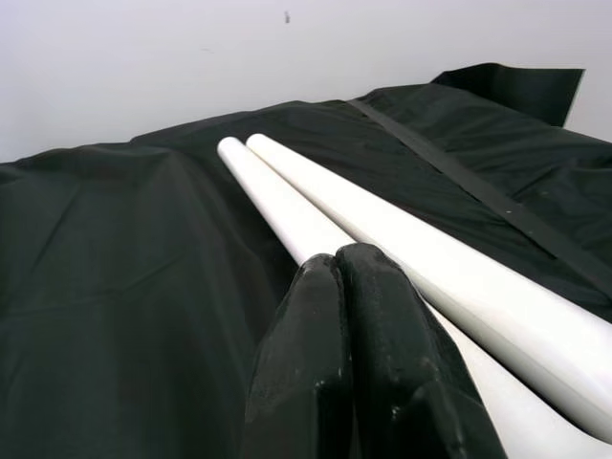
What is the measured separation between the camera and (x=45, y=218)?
298 mm

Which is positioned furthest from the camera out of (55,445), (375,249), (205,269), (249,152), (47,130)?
(47,130)

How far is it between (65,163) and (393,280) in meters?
0.42

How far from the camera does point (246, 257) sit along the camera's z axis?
0.757 ft

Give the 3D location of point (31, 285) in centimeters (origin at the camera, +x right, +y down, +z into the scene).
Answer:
(-16.4, 3.9, 23.3)

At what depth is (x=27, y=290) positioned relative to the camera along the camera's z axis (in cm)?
23.0

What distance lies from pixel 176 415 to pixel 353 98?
42.3 centimetres

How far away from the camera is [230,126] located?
0.43 meters

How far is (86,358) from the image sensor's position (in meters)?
0.18

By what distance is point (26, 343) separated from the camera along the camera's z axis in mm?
195

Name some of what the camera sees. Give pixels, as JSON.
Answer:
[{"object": "legs", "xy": [382, 229]}]

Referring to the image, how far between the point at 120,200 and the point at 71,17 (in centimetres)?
23.3

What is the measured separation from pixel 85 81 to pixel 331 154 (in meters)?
0.30

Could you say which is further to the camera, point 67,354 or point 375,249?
point 67,354

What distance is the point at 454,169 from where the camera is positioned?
0.962 feet

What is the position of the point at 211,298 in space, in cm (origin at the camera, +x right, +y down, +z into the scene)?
(-4.8, 4.0, 20.1)

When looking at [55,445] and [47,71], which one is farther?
[47,71]

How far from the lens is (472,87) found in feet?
1.47
